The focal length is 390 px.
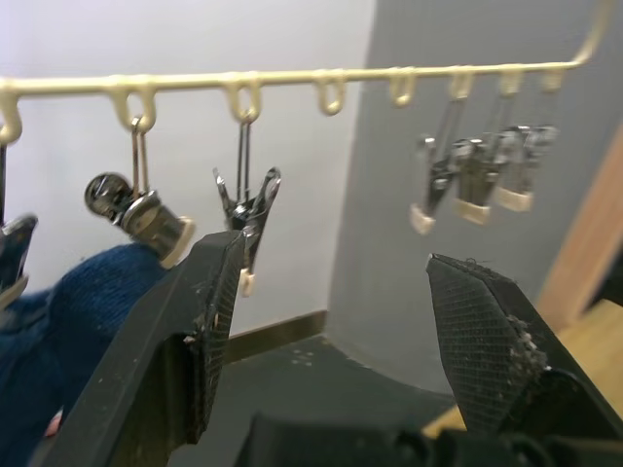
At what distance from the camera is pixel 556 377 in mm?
62

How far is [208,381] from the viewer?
0.231 ft

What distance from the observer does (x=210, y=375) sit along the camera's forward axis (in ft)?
0.234

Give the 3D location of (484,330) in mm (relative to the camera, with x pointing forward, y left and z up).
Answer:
(78, -35, -21)

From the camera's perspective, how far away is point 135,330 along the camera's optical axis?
6.6 cm

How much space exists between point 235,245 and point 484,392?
0.061 meters

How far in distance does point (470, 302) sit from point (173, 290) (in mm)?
62

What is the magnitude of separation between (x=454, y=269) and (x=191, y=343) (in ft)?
0.210

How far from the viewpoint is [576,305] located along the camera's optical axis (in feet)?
1.359

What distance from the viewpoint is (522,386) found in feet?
0.216

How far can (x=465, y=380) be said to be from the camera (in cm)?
8.2

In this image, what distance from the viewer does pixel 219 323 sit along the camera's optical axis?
0.073m

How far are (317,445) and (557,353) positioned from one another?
0.044 metres

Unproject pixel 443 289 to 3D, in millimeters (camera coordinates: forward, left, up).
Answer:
(99, -34, -15)

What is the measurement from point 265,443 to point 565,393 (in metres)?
0.049

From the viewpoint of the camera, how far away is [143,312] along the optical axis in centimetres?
6.9

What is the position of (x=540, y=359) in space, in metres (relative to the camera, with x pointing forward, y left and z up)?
(0.064, -0.038, -0.022)
